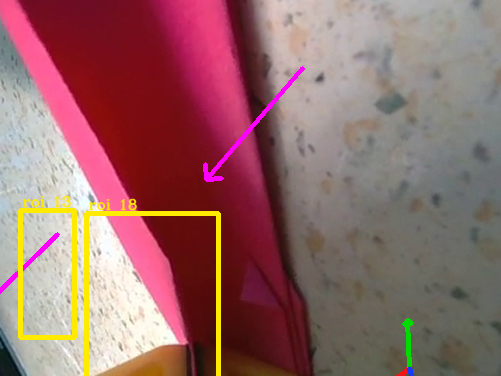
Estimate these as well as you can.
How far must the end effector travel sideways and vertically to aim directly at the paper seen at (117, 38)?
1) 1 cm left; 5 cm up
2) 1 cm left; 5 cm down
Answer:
1) 1 cm left; 5 cm up
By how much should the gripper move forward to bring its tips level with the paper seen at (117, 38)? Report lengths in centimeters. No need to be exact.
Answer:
1 cm
